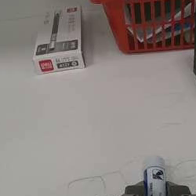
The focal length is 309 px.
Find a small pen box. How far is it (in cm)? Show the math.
Location: (59, 50)
Opposite edges: (36, 41), (82, 37)
Size in the image = √((82 − 36)² + (41 − 37)²) = 46 px
True size ≈ 5.8 cm
Depth = focal length × true size / size in the image = 309 × 5.8 / 46 = 39.0 cm
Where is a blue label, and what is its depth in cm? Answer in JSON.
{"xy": [154, 172], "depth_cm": 21.0}
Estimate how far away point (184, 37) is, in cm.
37.2
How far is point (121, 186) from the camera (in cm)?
23.6
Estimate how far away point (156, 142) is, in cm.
26.9
